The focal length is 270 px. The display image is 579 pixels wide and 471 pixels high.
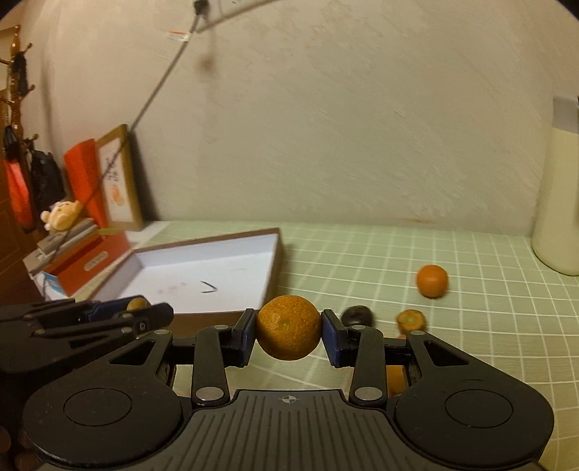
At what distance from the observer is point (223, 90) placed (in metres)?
0.52

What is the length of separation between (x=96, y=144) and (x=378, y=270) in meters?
1.02

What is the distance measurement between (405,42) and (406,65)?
0.04 metres

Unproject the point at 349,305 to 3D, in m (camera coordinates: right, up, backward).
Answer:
(0.076, -0.071, -0.335)

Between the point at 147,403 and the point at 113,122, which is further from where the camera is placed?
the point at 113,122

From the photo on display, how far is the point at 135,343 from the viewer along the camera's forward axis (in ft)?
0.26

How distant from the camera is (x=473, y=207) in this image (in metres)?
0.42

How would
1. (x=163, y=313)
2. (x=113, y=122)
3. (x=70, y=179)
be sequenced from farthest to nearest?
(x=70, y=179)
(x=113, y=122)
(x=163, y=313)

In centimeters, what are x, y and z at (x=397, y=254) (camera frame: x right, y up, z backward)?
(17.3, -0.8, -40.9)

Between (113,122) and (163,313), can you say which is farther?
(113,122)

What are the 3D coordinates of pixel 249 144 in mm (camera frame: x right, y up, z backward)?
(-87, 231, -561)

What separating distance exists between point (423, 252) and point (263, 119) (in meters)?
0.40

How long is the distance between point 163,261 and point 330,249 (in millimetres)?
337

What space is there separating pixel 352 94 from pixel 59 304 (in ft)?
1.68

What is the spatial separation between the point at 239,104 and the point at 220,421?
59.6 cm

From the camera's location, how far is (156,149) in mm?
687

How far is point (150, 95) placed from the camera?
1.957ft

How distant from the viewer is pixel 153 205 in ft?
2.67

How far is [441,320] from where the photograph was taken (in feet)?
0.90

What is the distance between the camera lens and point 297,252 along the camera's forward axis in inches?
18.70

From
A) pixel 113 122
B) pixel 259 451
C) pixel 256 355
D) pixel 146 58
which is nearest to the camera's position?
pixel 259 451

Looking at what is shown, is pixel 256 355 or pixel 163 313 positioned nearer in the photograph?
pixel 163 313
